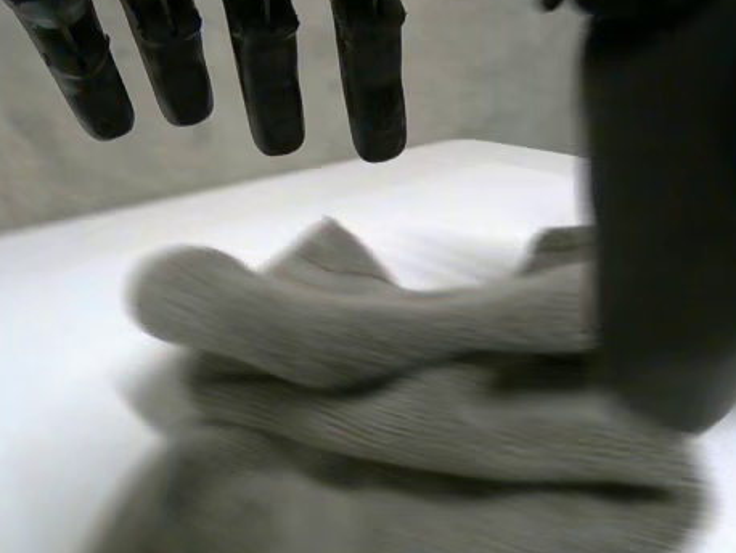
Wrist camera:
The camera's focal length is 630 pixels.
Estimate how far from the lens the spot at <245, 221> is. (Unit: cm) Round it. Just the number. 66
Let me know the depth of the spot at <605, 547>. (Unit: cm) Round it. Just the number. 21
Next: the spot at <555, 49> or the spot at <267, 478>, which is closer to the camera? spot at <267, 478>
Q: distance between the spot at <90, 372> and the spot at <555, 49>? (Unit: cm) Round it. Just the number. 98
